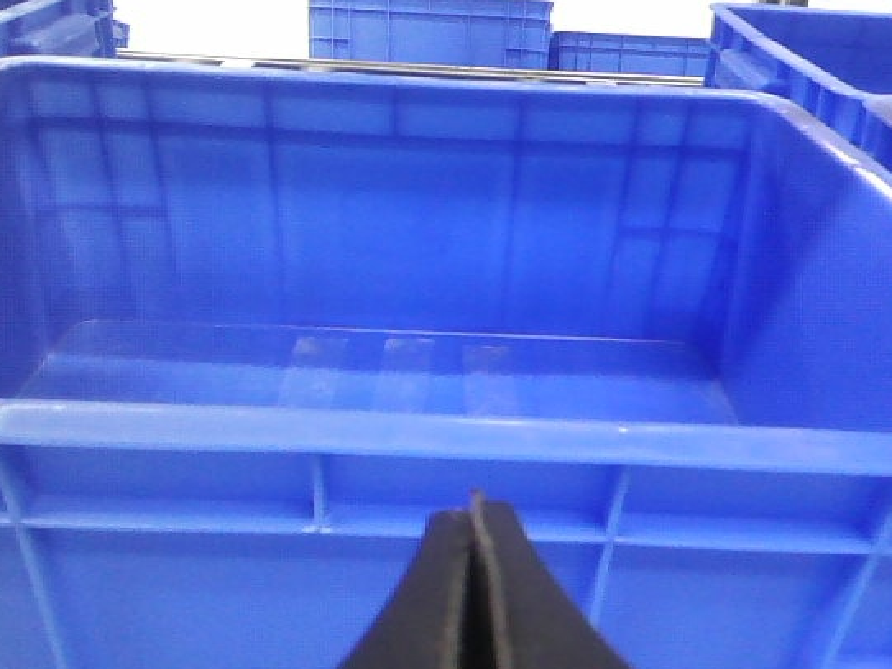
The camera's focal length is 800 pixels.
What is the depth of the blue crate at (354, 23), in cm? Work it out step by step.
Real size ≈ 35.0 cm
Edge pixels: (309, 22), (548, 36)
Size in pixels = √((548 − 309)² + (36 − 22)²) = 239 px
Depth = focal length × real size / size in pixels = 800 × 35.0 / 239 = 117.2 cm
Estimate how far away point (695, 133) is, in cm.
43.4
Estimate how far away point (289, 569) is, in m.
0.190
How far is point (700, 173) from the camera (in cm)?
44.5
